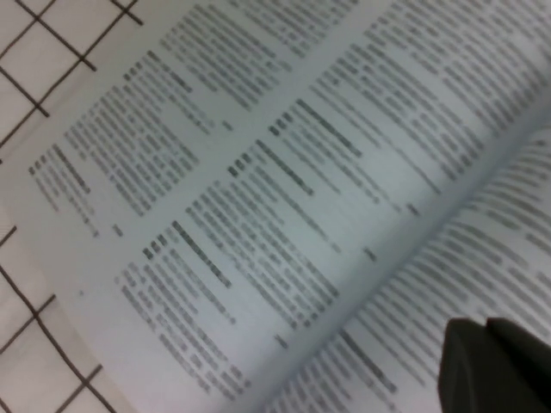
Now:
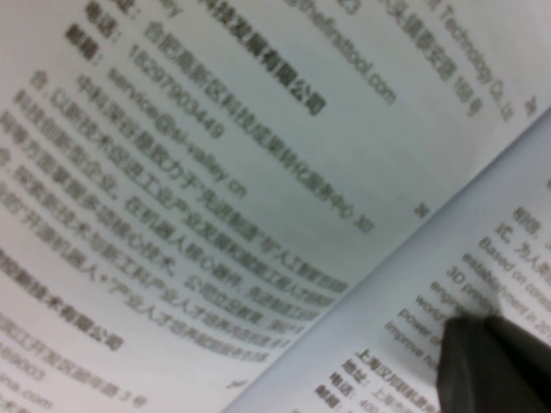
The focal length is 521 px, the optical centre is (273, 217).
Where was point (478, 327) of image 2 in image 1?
on the gripper
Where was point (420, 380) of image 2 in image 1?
[384, 385]
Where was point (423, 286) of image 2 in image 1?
[383, 334]
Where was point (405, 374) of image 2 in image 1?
[376, 382]
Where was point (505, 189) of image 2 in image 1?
[417, 288]
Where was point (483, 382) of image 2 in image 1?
on the gripper
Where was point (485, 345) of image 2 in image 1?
on the gripper
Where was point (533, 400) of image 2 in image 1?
on the gripper
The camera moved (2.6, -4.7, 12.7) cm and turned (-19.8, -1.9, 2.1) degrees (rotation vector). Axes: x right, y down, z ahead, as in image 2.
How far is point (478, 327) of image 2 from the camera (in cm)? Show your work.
In image 1: it moves with the camera, so can't triangulate
Estimated depth ~ 10.9 cm
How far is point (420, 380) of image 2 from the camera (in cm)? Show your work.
In image 1: (384, 385)
Lens distortion: small
Without the rotation = (384, 385) rotated by (19.8, 1.9, -2.1) degrees = (399, 196)
Shift in y = 196 - 380 = -184 px
Pixels from centre = 196 - 217 = -21 px
Depth = (focal length * move down - pixels from centre * move ahead) / shift = (521 * (-4.7) - (-21) * 12.7) / (-184) = (-2448.7 - (-266.7)) / (-184) = -2182 / (-184) = 11.9 cm
